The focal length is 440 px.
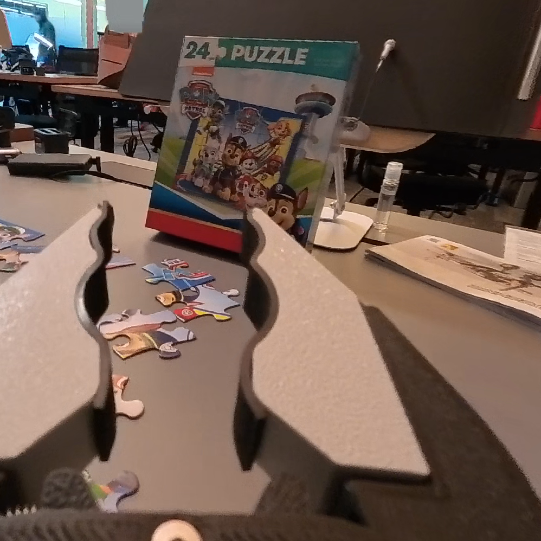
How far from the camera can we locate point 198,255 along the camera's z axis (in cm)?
45.2

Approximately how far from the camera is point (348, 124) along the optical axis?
0.454 metres

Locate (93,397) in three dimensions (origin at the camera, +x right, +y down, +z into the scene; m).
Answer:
(-0.030, 0.021, 0.068)

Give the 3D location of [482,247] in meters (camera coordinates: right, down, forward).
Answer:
(0.250, -0.032, 0.611)

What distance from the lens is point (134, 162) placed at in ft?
2.692

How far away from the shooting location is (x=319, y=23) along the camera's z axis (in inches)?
18.84

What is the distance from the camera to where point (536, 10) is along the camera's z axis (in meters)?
0.418

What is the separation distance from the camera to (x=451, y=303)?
0.443 meters

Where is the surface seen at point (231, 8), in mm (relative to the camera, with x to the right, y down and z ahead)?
(-52, -319, 516)

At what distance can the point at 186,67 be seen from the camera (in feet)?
1.485

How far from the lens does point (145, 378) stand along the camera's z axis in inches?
10.52

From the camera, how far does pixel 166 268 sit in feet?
1.353
